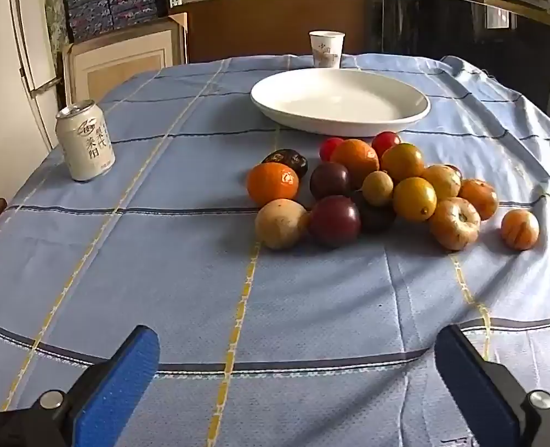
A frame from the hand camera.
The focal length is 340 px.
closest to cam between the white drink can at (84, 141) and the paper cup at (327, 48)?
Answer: white drink can
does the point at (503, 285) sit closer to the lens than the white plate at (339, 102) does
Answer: yes
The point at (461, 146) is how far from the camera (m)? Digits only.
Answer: 0.397
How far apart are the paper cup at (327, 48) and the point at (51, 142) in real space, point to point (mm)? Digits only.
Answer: 1455
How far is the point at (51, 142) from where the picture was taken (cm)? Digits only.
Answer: 139.9
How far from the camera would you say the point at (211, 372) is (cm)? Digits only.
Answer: 18.0
